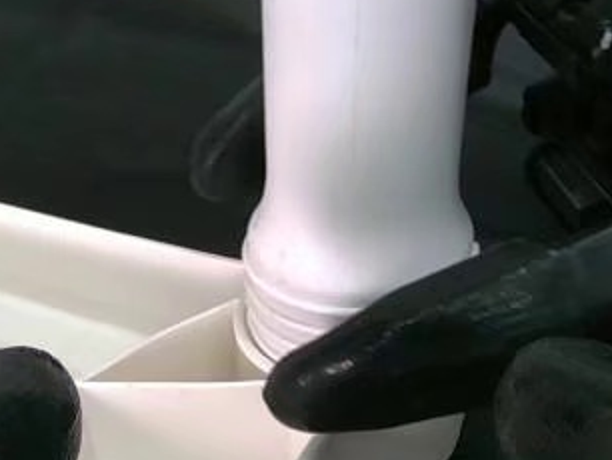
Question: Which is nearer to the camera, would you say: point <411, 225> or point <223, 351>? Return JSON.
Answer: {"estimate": "point <411, 225>"}

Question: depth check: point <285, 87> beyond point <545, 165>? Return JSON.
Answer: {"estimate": false}

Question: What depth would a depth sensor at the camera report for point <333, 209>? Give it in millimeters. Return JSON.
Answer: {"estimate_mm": 143}

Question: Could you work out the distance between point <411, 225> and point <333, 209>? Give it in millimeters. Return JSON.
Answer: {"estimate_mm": 14}

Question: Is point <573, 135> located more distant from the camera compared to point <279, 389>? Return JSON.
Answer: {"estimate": true}

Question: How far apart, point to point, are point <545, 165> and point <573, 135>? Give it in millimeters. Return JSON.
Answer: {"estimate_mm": 12}

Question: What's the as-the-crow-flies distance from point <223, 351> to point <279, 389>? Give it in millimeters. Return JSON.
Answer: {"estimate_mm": 46}

